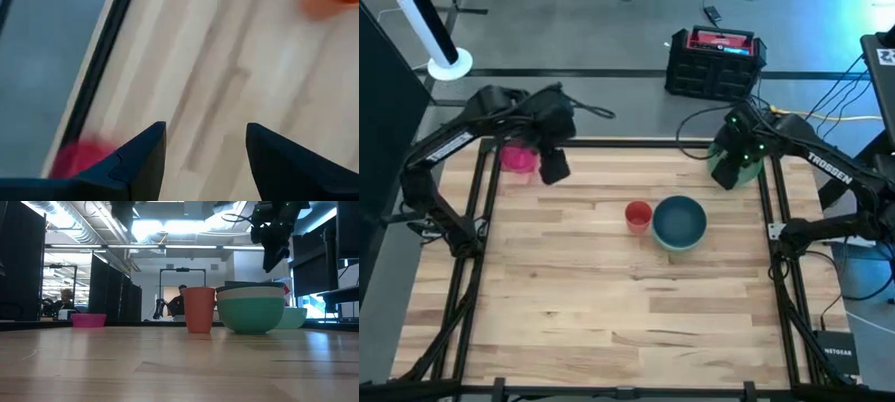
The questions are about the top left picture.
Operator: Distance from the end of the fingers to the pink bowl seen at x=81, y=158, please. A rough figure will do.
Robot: Approximately 13in.
